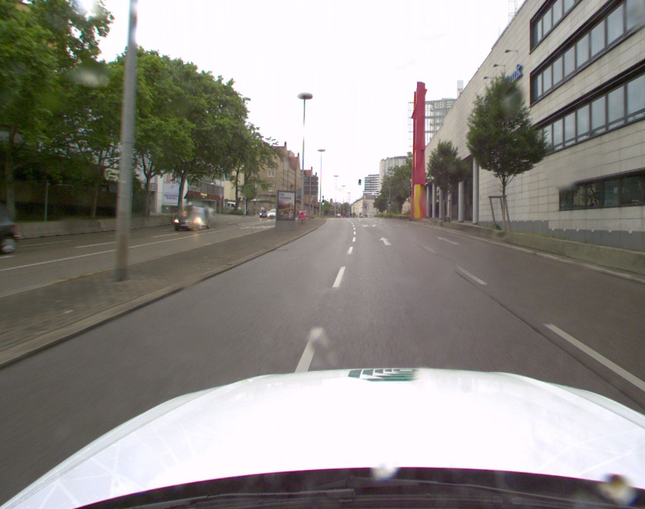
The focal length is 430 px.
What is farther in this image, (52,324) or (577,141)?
(577,141)

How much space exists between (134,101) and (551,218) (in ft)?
75.3

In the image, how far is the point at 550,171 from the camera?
2394 centimetres

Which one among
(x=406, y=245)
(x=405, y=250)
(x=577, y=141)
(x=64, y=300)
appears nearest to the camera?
(x=64, y=300)

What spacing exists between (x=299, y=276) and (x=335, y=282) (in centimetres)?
134

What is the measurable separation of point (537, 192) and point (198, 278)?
77.0 feet

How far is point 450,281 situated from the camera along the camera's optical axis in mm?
8794

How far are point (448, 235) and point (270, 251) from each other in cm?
1151

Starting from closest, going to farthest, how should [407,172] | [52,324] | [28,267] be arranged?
[52,324], [28,267], [407,172]

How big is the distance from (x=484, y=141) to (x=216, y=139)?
2919 centimetres

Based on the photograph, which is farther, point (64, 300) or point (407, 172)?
point (407, 172)

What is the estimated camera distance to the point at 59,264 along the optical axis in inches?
501

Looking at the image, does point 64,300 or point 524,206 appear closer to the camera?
point 64,300

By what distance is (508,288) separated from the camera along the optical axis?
7883mm

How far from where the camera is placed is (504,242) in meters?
17.2

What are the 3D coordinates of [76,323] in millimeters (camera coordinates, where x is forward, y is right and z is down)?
(6213, -3118, 841)

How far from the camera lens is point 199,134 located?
4153 cm

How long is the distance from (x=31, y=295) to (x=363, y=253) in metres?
9.64

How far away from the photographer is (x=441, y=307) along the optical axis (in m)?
6.68

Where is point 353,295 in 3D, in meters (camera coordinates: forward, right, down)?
(7.78, 0.60, 0.69)

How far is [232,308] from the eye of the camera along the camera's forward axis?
7.06 meters

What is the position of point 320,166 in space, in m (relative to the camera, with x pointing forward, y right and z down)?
(75.81, 0.12, -15.37)

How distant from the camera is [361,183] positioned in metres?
71.0
